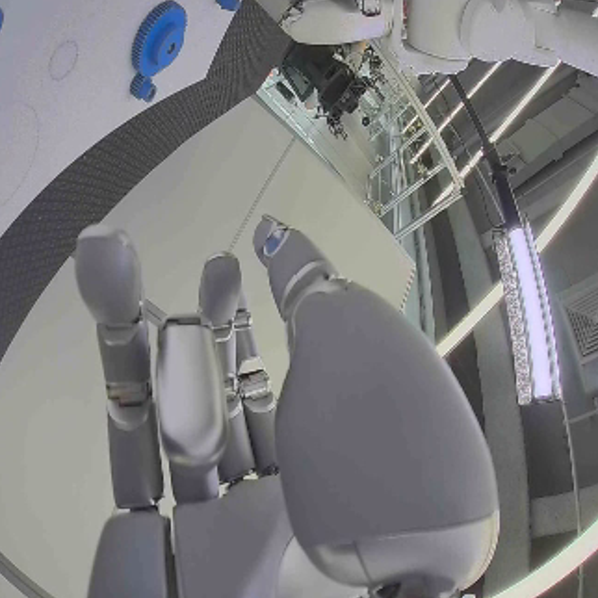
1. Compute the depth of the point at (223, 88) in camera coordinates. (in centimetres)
41.6
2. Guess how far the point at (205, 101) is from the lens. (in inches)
15.1
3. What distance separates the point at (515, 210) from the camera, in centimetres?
52.9
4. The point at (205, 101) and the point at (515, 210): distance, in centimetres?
77.8
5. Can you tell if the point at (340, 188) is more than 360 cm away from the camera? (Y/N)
N
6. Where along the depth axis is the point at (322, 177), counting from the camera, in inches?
55.5
